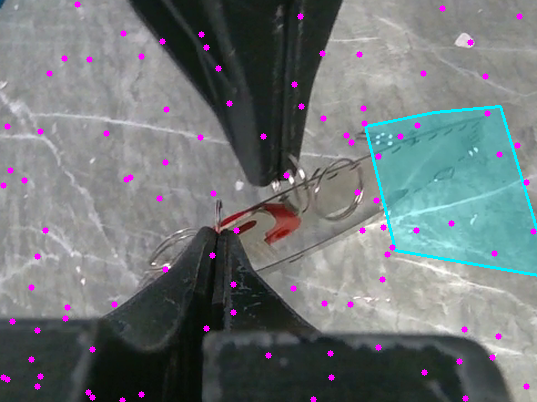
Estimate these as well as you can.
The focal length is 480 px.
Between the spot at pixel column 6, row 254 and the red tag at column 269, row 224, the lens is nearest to the red tag at column 269, row 224.
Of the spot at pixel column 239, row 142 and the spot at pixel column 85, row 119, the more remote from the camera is the spot at pixel column 85, row 119.
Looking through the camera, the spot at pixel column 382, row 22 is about 11.6 in away.
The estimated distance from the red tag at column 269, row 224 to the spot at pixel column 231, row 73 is 2.4 in.
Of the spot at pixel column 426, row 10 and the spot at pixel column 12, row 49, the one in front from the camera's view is the spot at pixel column 426, row 10.
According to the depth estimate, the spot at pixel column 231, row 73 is 5.0 in from the camera.
